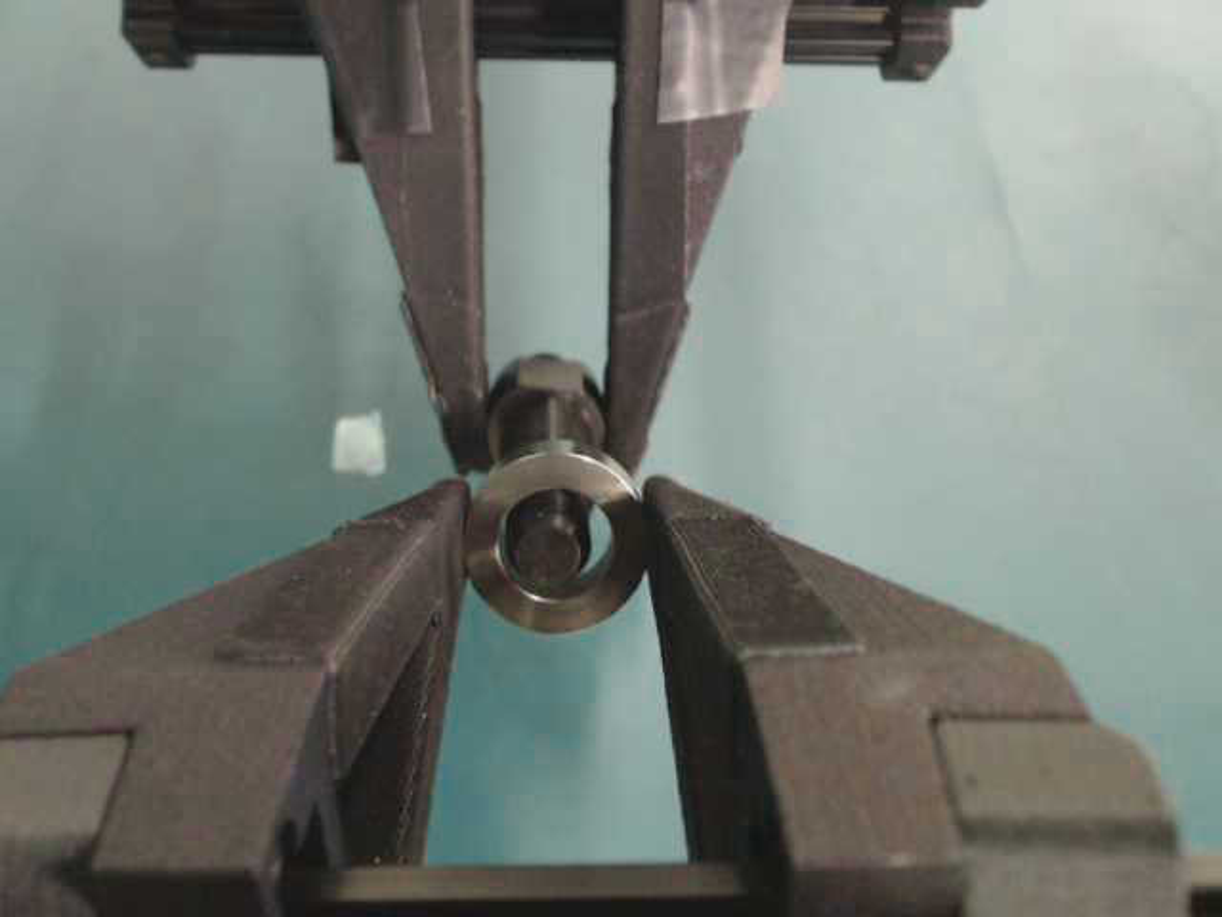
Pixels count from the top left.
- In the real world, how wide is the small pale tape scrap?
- 1.2 cm.
